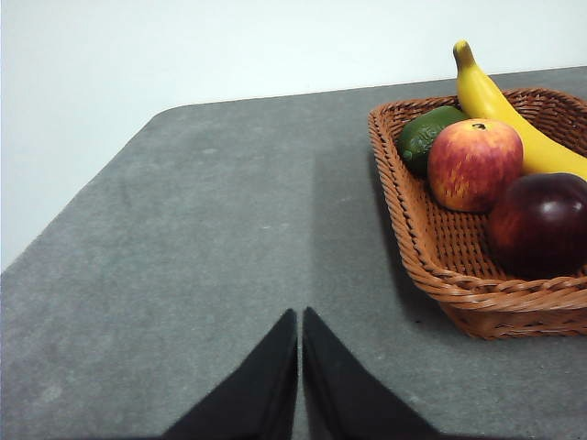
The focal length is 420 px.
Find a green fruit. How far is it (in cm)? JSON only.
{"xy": [418, 133], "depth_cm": 37.3}
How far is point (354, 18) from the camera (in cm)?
64.4
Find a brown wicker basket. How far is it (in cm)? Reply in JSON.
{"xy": [492, 304], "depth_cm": 20.0}
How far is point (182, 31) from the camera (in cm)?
66.2
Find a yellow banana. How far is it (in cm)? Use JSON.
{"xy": [481, 100], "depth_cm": 37.9}
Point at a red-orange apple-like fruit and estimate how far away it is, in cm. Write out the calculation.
Location: (475, 156)
Endpoints: (475, 118), (475, 212)
Apparent size = 212 - 118 = 94 px
True size ≈ 7.3 cm
Distance = focal length * true size / apparent size = 420 * 7.3 / 94 = 32.6 cm
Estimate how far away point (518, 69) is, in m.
0.683
